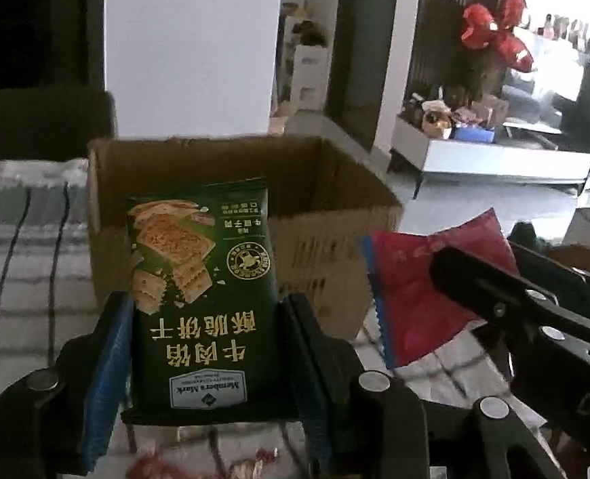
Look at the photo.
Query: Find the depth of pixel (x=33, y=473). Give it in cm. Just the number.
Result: 5
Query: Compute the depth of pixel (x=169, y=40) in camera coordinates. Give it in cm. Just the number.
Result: 120
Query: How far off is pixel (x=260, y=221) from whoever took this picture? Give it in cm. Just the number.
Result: 13
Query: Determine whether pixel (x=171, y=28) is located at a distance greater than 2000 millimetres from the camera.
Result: nope
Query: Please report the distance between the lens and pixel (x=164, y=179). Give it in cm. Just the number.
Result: 37
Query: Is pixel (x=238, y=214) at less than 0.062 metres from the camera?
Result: nope
